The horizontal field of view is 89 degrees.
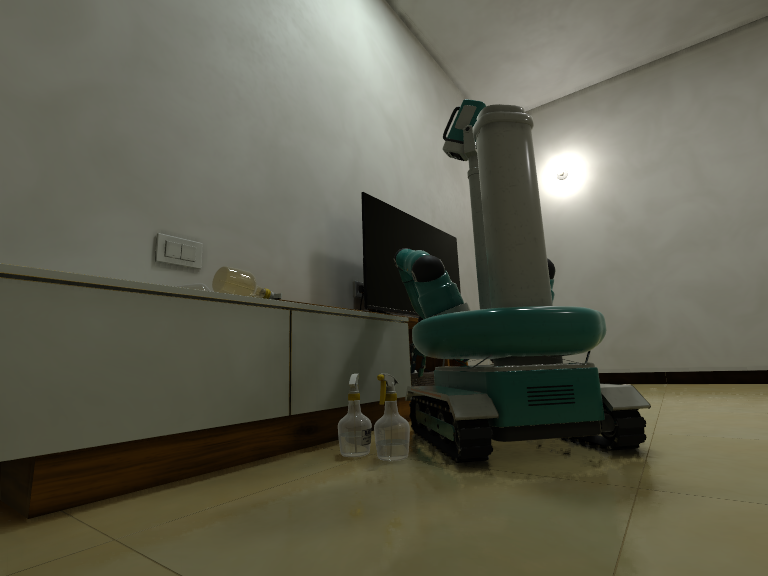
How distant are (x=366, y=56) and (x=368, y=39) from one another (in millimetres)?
146

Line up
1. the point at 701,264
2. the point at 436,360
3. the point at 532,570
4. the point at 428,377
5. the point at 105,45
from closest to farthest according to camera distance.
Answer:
the point at 532,570
the point at 105,45
the point at 428,377
the point at 436,360
the point at 701,264

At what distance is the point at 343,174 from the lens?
6.881ft

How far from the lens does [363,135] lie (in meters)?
2.30

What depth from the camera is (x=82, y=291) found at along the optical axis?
728mm

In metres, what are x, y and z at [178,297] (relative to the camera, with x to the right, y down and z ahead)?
(-0.455, 0.021, 0.870)

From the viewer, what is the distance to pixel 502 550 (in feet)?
1.61

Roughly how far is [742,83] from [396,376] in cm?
369.1

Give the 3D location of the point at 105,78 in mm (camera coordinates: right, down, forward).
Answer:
(-856, -644, 1209)

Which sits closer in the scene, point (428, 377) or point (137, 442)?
point (137, 442)

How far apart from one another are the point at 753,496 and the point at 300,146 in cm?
187.2

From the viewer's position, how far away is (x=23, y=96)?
3.409 ft

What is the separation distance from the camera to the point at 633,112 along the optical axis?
3478 mm

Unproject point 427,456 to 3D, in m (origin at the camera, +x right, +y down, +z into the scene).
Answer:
(0.111, 0.429, 1.001)

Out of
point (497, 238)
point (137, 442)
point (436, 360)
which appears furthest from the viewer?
point (436, 360)

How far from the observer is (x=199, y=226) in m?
1.39

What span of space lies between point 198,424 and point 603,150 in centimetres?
394.7

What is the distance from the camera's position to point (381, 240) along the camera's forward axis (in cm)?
192.5

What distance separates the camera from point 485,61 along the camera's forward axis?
3372mm

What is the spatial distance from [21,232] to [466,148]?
1.31 meters

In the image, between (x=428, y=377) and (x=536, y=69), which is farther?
(x=536, y=69)

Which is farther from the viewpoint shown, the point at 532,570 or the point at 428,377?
the point at 428,377

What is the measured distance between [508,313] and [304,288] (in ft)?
3.40
